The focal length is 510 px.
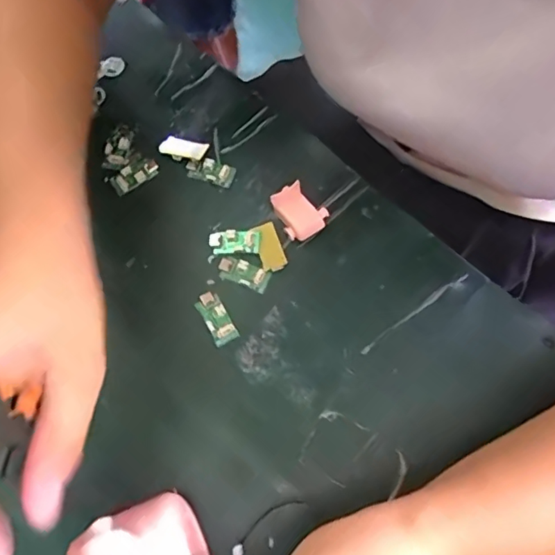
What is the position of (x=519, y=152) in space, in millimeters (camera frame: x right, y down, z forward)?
(111, -57, 236)

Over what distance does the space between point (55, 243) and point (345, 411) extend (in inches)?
6.95

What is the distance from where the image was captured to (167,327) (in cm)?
31.0

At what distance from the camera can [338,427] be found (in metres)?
0.288

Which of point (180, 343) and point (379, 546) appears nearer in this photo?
point (379, 546)

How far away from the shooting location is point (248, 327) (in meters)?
0.308

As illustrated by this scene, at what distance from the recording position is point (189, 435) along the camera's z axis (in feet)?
0.946

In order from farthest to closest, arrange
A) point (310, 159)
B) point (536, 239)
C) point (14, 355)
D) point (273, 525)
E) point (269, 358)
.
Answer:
point (536, 239) → point (310, 159) → point (269, 358) → point (273, 525) → point (14, 355)

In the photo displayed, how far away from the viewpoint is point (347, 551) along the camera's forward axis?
0.628ft

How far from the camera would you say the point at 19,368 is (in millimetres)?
184

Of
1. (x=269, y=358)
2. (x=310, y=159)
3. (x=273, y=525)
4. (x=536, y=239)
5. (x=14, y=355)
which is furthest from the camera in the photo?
(x=536, y=239)

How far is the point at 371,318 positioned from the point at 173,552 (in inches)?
6.42

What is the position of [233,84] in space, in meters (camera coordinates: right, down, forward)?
(-0.031, -0.137, 0.365)

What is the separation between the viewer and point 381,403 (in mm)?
291

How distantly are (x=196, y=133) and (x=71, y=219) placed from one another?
0.154m

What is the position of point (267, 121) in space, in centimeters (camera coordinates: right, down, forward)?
(-0.7, -10.8, 35.6)

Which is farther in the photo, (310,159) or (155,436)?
(310,159)

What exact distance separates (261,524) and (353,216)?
18.9 cm

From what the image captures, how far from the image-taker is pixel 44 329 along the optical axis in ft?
0.626

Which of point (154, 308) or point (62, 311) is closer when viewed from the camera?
point (62, 311)

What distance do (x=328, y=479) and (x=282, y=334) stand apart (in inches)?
3.30

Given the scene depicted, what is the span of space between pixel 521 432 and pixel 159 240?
0.763 ft

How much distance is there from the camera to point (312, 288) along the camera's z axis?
310 millimetres
